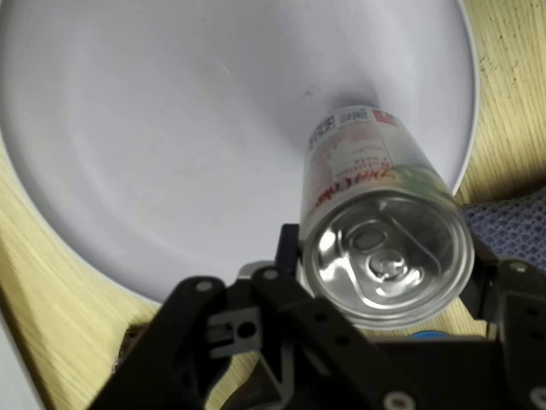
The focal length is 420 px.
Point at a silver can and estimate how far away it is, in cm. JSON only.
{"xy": [384, 232], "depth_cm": 13.8}
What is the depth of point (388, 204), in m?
0.133
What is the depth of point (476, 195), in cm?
27.4
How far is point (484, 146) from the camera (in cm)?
25.9
